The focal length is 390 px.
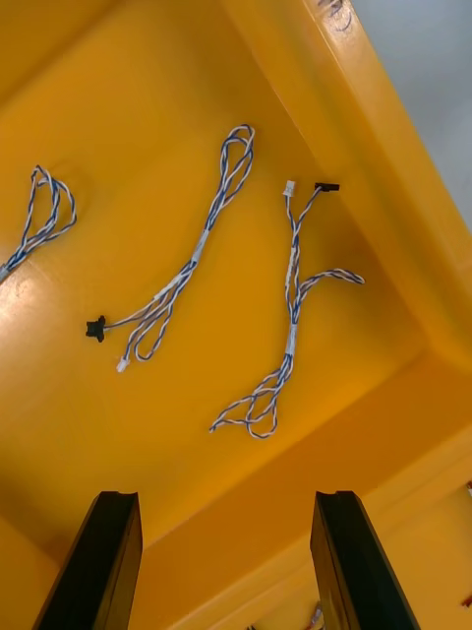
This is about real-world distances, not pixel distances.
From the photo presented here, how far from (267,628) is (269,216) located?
1.049ft

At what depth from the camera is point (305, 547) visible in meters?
0.211

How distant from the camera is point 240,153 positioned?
0.213 meters

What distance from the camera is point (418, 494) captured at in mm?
208

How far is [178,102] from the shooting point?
0.206 metres

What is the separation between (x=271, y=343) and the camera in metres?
0.246

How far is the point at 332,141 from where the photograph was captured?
0.201 m

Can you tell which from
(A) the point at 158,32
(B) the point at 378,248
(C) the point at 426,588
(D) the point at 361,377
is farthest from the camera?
(C) the point at 426,588

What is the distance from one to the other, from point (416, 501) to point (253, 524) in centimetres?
9.6

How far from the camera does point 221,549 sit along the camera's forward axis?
0.237m

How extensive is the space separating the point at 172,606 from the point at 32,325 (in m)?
0.185

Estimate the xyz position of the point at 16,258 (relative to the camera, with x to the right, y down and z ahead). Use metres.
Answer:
(-0.117, -0.031, 0.213)

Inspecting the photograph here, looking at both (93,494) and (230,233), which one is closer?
(230,233)

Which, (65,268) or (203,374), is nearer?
(65,268)

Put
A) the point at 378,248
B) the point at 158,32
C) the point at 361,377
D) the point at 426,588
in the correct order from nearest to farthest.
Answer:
the point at 158,32 → the point at 378,248 → the point at 361,377 → the point at 426,588

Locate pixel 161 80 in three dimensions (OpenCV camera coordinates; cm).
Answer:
(-3.5, -12.3, 20.2)

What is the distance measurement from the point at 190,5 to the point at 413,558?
0.402m

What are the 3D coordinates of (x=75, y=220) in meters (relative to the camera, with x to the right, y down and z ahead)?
(-0.084, -0.052, 0.214)

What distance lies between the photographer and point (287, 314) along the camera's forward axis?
24.2 centimetres

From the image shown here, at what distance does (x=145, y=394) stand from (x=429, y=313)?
0.184 metres

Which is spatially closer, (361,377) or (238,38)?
(238,38)

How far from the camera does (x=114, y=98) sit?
0.202 metres

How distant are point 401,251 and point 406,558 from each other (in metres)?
0.246
